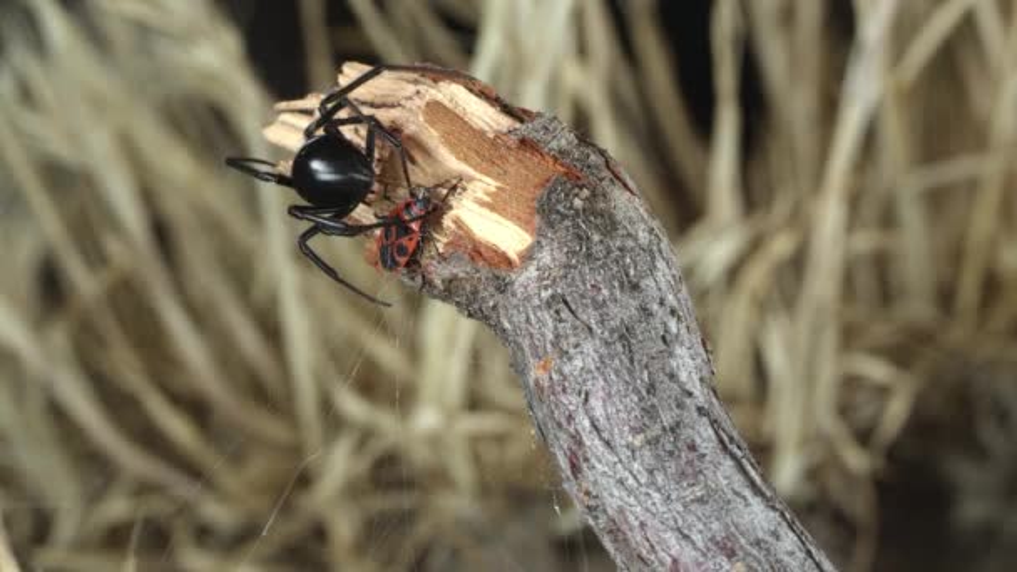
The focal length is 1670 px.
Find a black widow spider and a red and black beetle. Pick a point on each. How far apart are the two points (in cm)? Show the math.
Black widow spider: pixel (333, 174), depth ≈ 21.2 cm
Red and black beetle: pixel (402, 233), depth ≈ 19.8 cm
Offset across the image ≈ 1.2 cm
Depth offset = 21.2 − 19.8 = 1.4 cm
Straight-line distance = √(offset across the image² + depth offset²) = √(1.2² + 1.4²) = 1.8 cm
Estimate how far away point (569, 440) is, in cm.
18.6
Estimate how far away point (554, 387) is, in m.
0.185
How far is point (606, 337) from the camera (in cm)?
18.5
